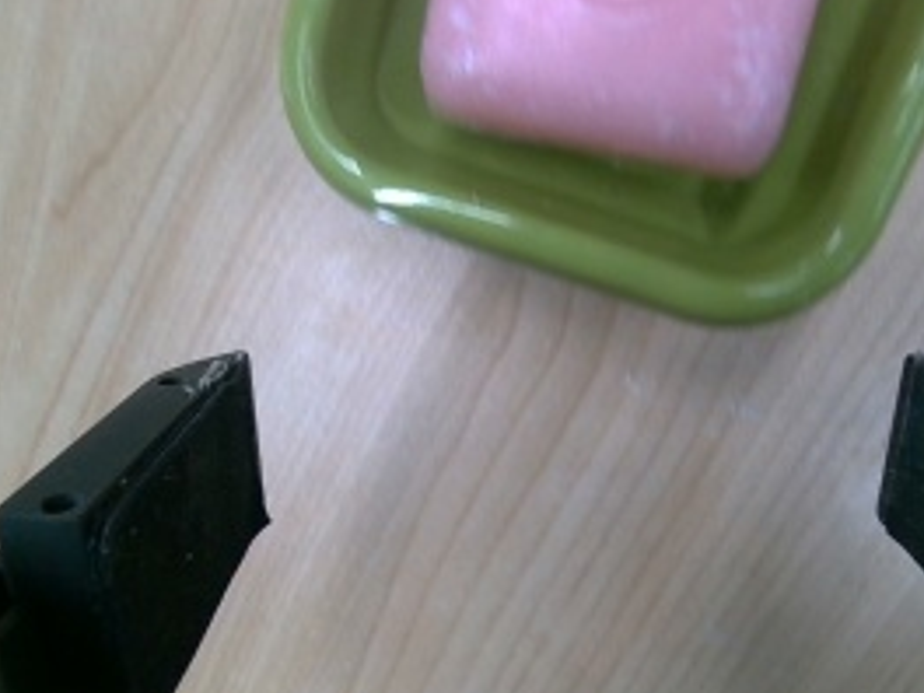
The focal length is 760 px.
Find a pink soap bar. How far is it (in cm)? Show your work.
Pixel: (631, 57)
Edges: (421, 68), (796, 68)
Size in pixels = 796 - 421 = 375 px
True size ≈ 5.0 cm
Depth = focal length · true size / size in pixels = 760 · 5.0 / 375 = 10.1 cm
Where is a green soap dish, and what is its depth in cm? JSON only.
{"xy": [722, 250], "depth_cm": 12.1}
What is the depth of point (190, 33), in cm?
14.9
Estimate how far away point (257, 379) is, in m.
0.17
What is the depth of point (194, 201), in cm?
15.7
